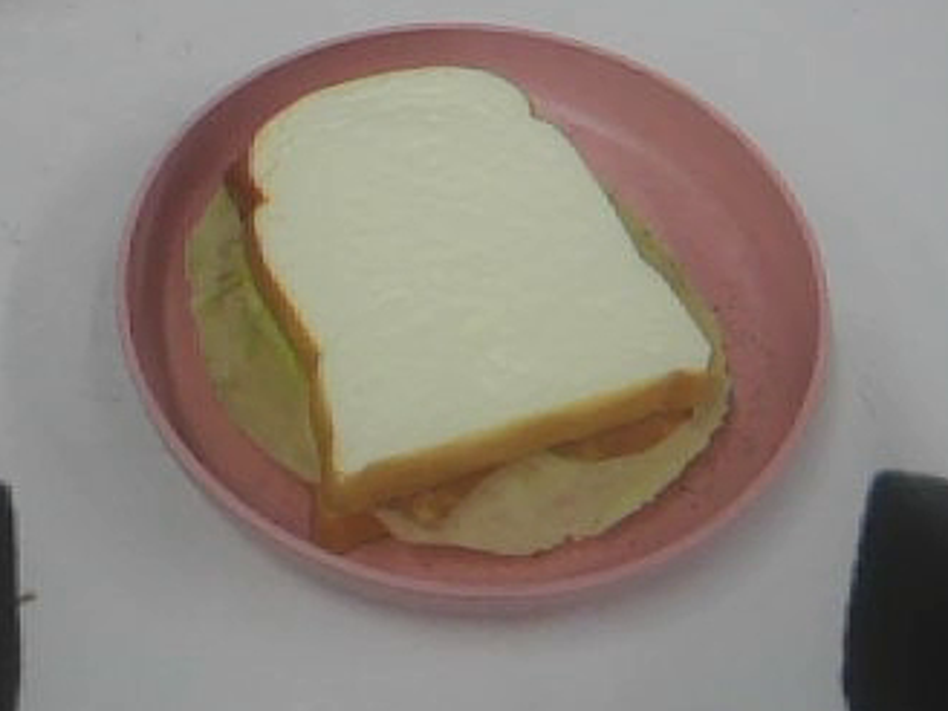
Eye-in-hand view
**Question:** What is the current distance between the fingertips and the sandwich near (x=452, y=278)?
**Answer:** about 27.2 cm

